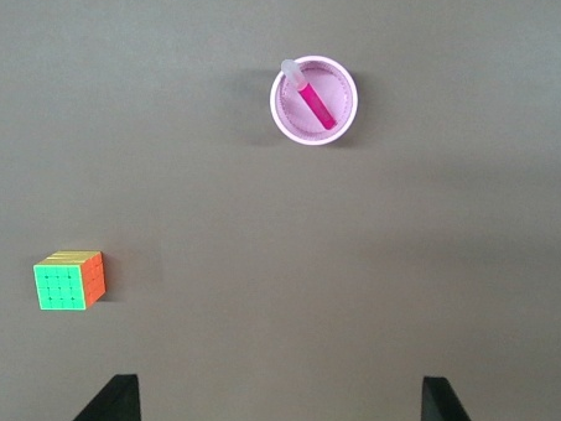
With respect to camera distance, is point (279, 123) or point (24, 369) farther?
point (24, 369)

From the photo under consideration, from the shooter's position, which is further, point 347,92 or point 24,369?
point 24,369

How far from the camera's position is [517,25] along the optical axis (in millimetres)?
548

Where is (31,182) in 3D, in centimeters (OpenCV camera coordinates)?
(-32.2, -3.6, 64.3)

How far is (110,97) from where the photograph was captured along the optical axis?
0.609 m

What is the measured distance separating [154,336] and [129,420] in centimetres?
56.1

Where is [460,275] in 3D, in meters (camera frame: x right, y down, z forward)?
(0.239, 0.087, 0.623)

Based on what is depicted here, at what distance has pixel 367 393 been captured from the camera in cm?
67.3

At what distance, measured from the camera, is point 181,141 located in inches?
24.19

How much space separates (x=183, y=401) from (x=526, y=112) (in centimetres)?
61.0

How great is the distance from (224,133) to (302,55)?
13.4 centimetres

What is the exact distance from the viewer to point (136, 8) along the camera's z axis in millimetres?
582

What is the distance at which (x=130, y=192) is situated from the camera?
63.5 cm

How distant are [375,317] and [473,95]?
31.3 centimetres

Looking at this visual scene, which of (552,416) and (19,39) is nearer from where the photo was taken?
(19,39)

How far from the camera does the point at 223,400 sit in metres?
0.695

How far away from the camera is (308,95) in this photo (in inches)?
20.31

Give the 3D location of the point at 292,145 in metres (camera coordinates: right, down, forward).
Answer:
(0.016, -0.081, 0.603)

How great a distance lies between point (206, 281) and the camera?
65.4cm

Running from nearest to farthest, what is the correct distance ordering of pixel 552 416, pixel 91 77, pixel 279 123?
pixel 279 123, pixel 91 77, pixel 552 416

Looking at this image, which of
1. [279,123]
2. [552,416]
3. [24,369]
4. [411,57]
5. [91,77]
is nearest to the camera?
[279,123]

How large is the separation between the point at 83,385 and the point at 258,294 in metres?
0.299

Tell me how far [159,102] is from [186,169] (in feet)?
0.288
